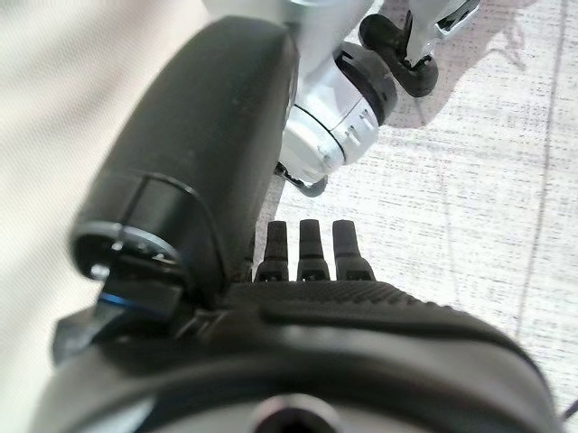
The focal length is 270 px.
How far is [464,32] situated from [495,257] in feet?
1.496

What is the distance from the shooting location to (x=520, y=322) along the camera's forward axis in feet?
1.701

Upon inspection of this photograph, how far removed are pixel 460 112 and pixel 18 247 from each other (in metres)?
0.740

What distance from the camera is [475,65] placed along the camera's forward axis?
543 millimetres

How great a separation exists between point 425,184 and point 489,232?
0.486 feet

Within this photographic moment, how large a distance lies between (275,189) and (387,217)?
247mm

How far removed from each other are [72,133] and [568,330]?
2.832ft

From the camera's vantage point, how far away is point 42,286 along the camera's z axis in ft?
1.014

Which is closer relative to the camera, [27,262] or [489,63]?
[27,262]

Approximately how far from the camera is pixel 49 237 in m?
0.302

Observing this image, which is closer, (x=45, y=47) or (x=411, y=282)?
(x=45, y=47)

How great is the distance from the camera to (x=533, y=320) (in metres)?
0.514

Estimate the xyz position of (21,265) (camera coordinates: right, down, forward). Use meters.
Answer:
(-0.264, 0.054, 0.292)

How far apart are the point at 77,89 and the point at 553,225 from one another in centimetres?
79.1

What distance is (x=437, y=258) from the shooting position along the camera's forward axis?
1.808 feet

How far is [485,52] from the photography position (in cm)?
54.0

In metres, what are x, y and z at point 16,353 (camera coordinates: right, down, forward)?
(-0.283, 0.156, 0.304)

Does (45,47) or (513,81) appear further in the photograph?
(513,81)

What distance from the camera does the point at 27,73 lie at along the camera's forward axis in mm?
267

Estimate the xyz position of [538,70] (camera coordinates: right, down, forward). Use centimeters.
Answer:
(52.9, -28.1, 52.0)

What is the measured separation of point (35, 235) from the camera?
0.295 meters
